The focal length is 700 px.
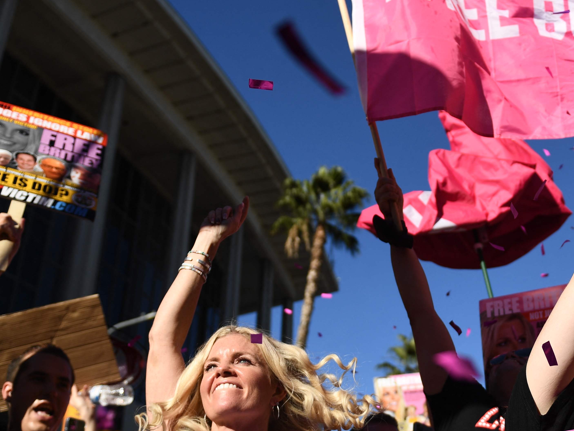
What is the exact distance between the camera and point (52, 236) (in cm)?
2476

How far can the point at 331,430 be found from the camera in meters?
2.80

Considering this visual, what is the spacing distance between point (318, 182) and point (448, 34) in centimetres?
1892

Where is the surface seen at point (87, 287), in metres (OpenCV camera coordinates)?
(-6.14, 2.25, 22.92)

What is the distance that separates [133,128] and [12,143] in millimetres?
24973

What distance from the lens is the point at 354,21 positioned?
3.69 meters

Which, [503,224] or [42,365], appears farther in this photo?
[503,224]

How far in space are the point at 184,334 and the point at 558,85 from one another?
7.29 ft

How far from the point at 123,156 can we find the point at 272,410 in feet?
96.2

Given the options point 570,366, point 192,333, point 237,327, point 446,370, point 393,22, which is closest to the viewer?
point 570,366

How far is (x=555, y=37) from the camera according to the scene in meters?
3.65

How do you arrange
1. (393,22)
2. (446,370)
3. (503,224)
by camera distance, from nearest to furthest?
1. (446,370)
2. (393,22)
3. (503,224)

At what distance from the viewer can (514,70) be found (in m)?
3.60

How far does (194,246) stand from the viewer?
327 centimetres

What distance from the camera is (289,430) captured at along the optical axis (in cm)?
276

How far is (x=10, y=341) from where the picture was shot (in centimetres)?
541

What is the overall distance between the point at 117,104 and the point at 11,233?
22898 millimetres

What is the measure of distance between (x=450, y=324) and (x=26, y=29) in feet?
81.6

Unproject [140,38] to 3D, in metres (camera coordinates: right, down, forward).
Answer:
(-5.30, -6.54, 27.12)

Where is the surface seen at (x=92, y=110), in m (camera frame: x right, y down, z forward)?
(-7.41, -4.04, 28.65)

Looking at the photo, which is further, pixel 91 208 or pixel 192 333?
pixel 192 333

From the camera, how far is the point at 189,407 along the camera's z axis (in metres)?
2.74
